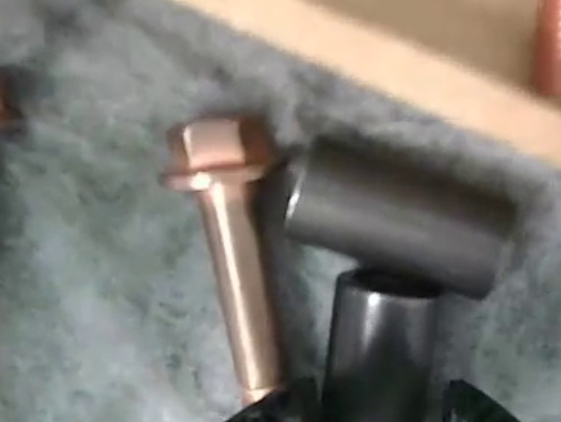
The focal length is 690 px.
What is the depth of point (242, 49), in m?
0.114
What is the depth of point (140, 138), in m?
0.117
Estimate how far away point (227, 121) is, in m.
0.106
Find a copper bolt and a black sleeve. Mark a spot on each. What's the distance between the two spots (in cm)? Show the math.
Copper bolt: at (238, 263), depth ≈ 11.2 cm
Black sleeve: at (379, 369), depth ≈ 10.9 cm
Offset in the image plane ≈ 2.8 cm
Depth offset = 11.2 - 10.9 = 0.3 cm
Total distance = √(offset in the image plane² + depth offset²) = √(2.8² + 0.3²) = 2.8 cm
